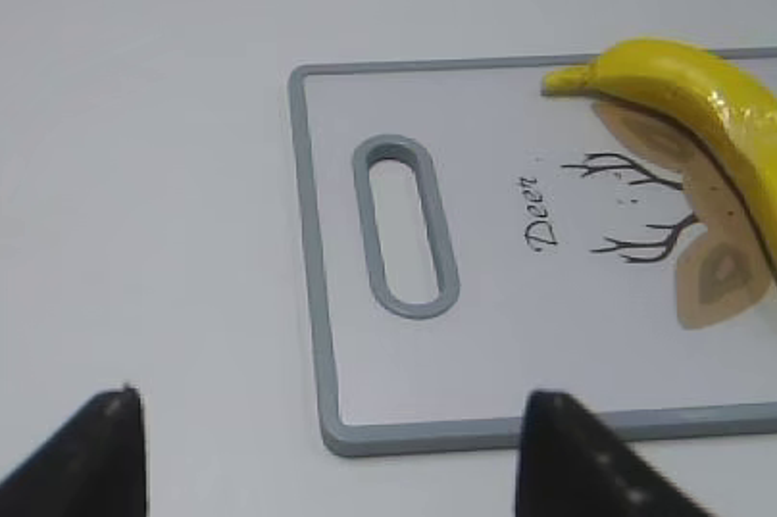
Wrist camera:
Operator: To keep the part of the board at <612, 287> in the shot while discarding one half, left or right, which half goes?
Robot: left
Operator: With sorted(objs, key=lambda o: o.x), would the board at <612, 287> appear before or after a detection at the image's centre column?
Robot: after
